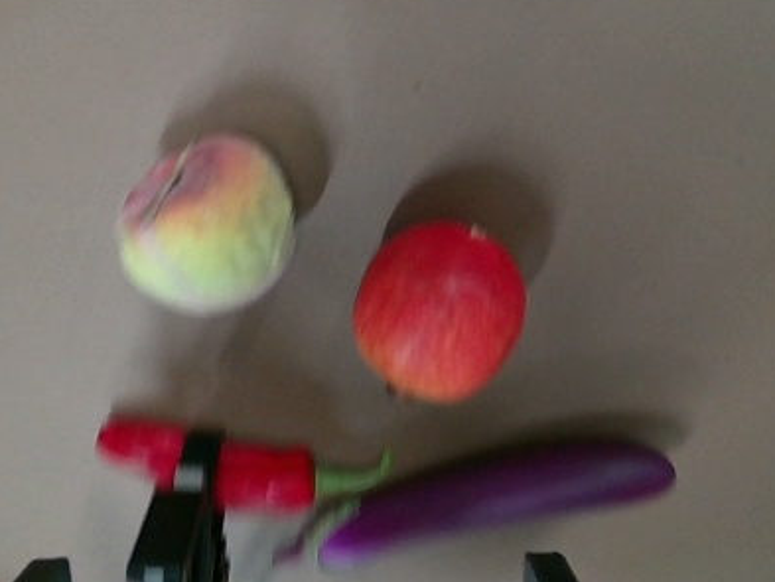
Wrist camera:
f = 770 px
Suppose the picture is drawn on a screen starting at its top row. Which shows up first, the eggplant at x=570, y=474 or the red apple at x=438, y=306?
the red apple
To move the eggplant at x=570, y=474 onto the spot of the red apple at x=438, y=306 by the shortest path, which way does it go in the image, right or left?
left
